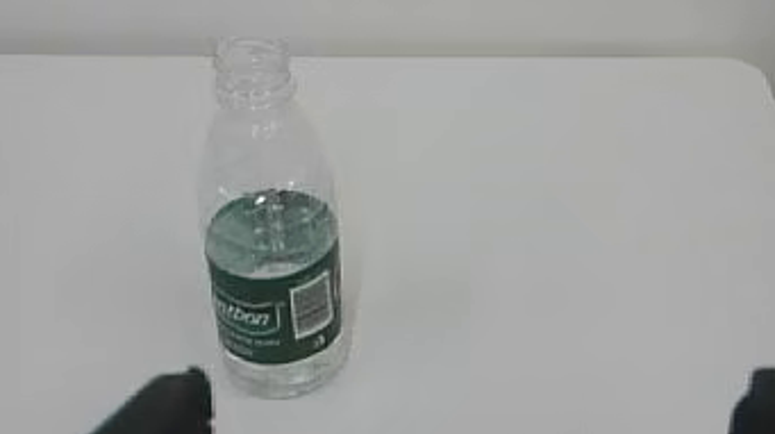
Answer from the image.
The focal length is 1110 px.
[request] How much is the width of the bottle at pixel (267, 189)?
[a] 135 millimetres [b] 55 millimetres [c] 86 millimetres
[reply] b
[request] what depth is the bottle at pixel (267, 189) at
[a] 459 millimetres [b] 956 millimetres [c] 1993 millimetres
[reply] a
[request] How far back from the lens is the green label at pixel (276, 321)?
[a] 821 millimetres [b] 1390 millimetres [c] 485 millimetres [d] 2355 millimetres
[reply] c
